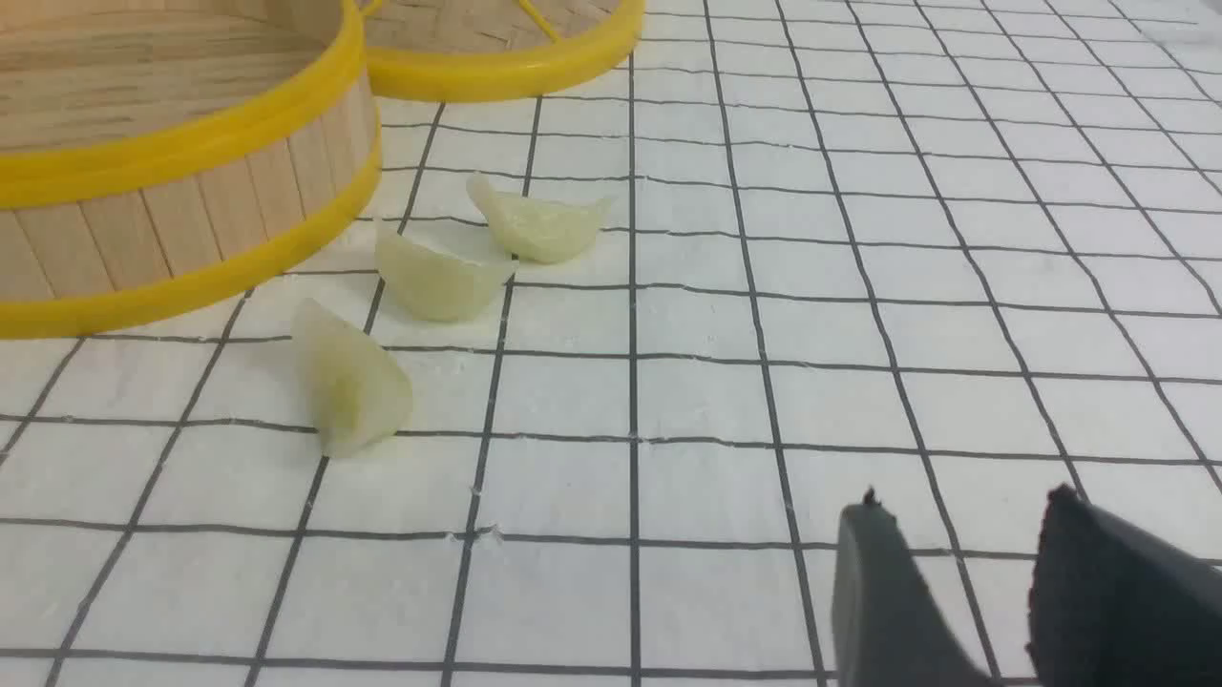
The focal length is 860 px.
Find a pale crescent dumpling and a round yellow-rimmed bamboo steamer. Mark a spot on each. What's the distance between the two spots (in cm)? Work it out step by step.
Pale crescent dumpling: pixel (352, 391), depth ≈ 27.0 cm
Round yellow-rimmed bamboo steamer: pixel (191, 144), depth ≈ 28.8 cm
Offset in the image plane ≈ 10.0 cm
Depth offset = 28.8 - 27.0 = 1.8 cm
Total distance = √(offset in the image plane² + depth offset²) = √(10.0² + 1.8²) = 10.2 cm
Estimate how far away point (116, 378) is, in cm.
29.4
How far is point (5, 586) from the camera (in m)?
0.23
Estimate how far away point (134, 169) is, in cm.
28.1
